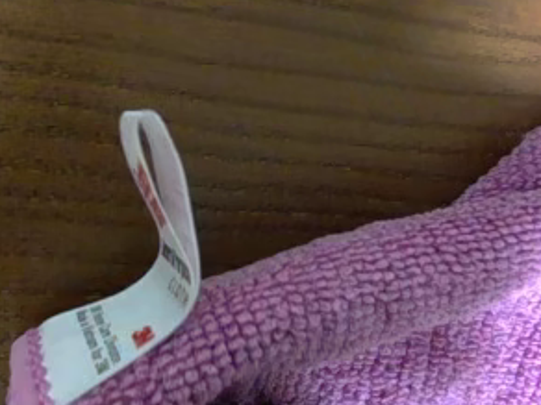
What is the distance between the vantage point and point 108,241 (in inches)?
3.35

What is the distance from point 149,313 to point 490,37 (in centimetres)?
7.3

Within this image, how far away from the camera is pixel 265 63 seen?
9.0cm

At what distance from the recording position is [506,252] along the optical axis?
0.098 m

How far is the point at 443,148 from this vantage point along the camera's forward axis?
0.106m

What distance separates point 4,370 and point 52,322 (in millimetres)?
10

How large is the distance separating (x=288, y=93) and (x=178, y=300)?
3.5 centimetres

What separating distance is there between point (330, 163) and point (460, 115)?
0.086 feet

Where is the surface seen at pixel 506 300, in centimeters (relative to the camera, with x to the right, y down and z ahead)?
(3.9, 1.6, 10.1)

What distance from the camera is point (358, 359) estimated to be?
0.315 feet

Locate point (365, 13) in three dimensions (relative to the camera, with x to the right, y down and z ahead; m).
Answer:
(0.015, -0.029, 0.095)

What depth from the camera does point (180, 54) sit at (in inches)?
3.33

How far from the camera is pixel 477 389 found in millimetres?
105

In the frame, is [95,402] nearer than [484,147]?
Yes

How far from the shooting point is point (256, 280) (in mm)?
87

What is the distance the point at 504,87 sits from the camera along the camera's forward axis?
4.30 inches

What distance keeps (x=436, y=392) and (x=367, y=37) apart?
6.0 cm

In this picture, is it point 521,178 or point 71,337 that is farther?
point 521,178

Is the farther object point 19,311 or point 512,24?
point 512,24

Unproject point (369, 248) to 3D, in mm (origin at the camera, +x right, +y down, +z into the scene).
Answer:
(15, 7, 93)
